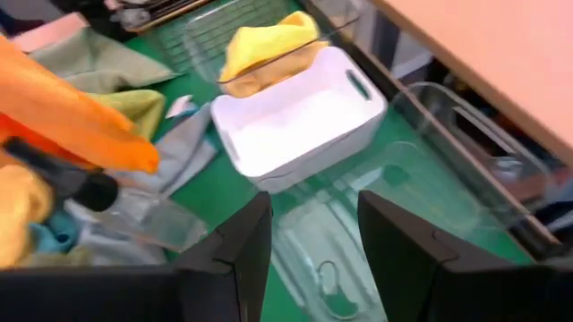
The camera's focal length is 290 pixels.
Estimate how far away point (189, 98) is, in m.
0.500
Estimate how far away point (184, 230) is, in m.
0.319
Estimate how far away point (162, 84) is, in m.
0.537
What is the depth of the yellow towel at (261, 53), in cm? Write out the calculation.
Real size ≈ 15.0 cm
Edge pixels: (222, 72), (317, 28)
Apparent size = √((317 − 222)² + (72 − 28)²) = 105 px
Depth = focal length × real size / apparent size = 290 × 15.0 / 105 = 41.4 cm
